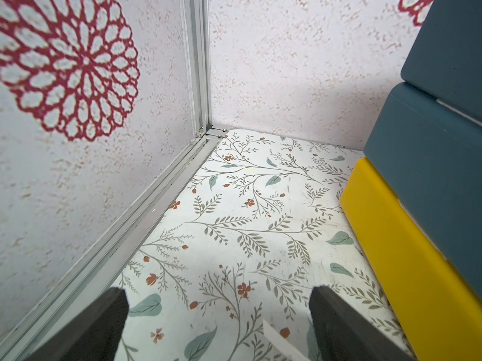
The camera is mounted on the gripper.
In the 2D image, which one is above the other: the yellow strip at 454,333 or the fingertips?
The fingertips
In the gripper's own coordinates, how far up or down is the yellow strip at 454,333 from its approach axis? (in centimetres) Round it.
Down: 5 centimetres
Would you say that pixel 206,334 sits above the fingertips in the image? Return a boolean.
False
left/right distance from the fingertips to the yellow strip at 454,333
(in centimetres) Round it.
Right: 15 centimetres
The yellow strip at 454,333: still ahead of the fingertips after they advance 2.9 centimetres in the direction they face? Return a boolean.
False
